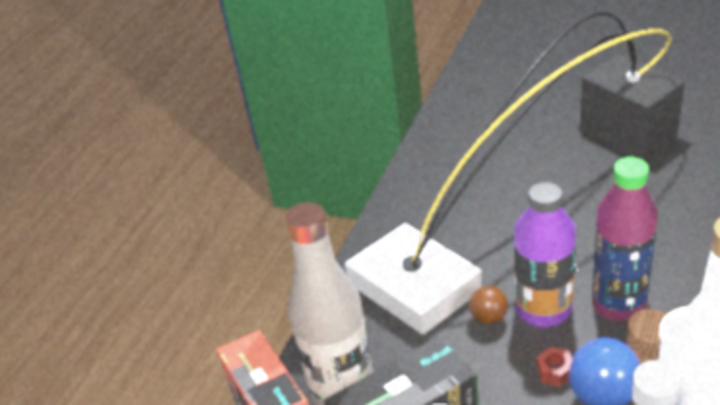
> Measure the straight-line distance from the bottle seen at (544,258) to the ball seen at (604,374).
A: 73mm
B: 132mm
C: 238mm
B
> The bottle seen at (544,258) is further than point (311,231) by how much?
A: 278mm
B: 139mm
B
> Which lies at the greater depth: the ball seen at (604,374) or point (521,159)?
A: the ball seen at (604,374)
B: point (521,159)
B
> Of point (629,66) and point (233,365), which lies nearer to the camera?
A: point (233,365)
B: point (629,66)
A
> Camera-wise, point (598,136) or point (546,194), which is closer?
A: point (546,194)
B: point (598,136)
A
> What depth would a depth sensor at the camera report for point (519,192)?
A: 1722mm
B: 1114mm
B
